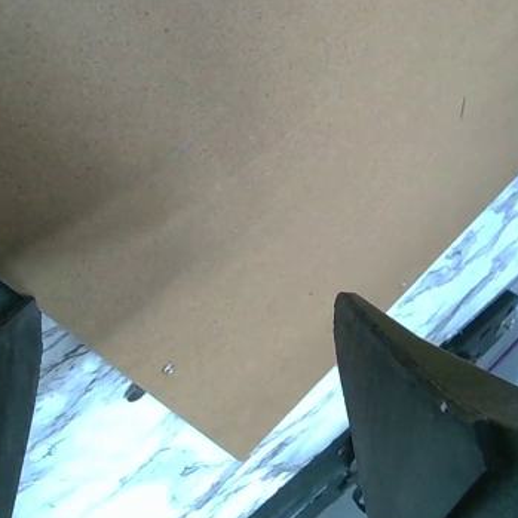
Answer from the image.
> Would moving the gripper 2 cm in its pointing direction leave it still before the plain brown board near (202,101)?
yes
